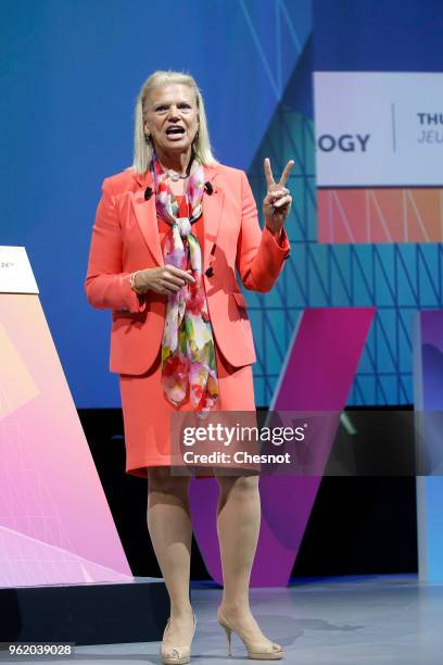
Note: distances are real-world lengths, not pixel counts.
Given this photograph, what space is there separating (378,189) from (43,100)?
162cm

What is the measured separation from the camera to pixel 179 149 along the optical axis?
224 inches

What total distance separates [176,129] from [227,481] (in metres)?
0.87

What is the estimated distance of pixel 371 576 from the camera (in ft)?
35.3

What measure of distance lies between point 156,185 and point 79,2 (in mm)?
4225

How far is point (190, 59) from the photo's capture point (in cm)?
985

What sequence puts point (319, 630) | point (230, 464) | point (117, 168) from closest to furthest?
point (230, 464) < point (319, 630) < point (117, 168)

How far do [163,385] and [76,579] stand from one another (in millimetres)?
1020

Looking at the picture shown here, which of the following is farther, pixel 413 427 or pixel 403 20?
pixel 403 20

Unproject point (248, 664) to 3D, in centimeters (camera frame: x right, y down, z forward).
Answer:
(6, 76, 530)

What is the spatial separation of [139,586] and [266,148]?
411cm

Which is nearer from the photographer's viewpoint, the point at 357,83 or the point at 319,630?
the point at 319,630

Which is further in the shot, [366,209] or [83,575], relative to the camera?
[366,209]

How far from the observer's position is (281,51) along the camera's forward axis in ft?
33.3

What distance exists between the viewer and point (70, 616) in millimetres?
6066

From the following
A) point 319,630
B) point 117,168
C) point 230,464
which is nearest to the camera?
point 230,464

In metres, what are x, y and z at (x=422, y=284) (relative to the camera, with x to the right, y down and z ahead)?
(0.91, -0.22, 10.51)

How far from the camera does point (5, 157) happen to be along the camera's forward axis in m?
9.58

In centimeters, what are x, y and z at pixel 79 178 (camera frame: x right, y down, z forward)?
(-59, -64, 968)

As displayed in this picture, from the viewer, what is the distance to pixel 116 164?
9.73m

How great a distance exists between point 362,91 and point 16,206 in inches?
69.8

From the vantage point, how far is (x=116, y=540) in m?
6.75

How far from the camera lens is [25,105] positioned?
380 inches
